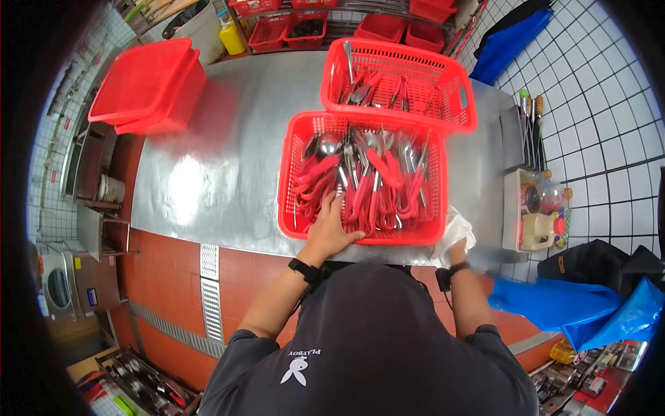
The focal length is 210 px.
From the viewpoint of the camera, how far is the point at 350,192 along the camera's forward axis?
0.524 m

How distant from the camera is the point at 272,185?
0.645 m

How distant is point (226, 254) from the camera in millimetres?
1420

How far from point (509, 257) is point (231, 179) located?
43.48 inches

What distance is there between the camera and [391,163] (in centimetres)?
48.5

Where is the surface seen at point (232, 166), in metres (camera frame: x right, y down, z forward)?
(-0.404, -0.163, 0.631)

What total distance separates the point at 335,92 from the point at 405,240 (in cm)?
49.7

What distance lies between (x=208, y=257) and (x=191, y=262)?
184 mm

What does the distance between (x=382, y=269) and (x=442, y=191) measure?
10.54 inches

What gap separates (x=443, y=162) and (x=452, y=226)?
18.2 cm

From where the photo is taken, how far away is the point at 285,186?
1.695ft

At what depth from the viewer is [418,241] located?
52.5 cm

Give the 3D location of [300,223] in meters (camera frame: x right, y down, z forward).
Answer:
(-0.140, 0.025, 0.575)

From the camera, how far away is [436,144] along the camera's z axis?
55.6cm

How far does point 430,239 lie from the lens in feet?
1.723

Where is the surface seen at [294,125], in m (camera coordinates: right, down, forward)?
(-0.150, -0.239, 0.521)

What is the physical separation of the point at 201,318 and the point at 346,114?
1976mm

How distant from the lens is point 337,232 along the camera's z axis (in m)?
0.456
